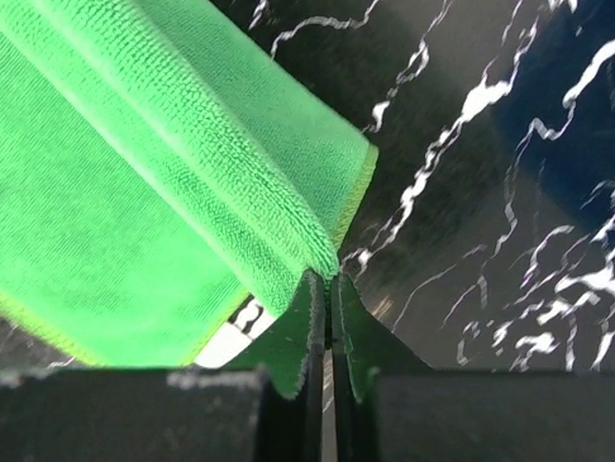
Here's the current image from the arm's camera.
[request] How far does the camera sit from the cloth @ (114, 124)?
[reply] 6.1 in
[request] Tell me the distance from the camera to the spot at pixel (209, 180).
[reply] 5.7 in
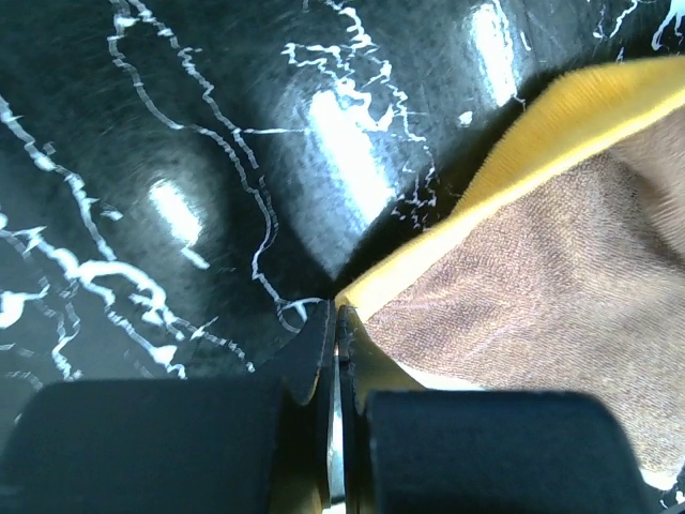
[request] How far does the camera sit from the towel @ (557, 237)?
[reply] 6.3 in
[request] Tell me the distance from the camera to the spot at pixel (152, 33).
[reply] 4.5 in
